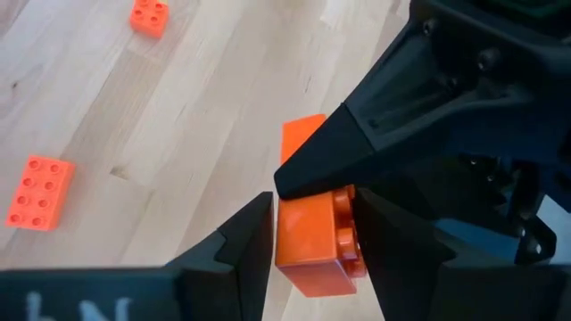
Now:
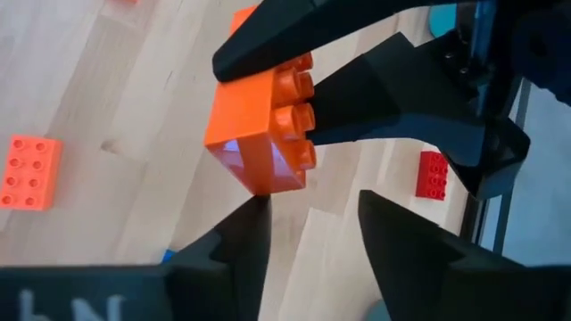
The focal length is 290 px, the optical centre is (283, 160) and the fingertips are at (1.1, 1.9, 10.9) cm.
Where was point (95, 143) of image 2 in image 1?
[105, 167]
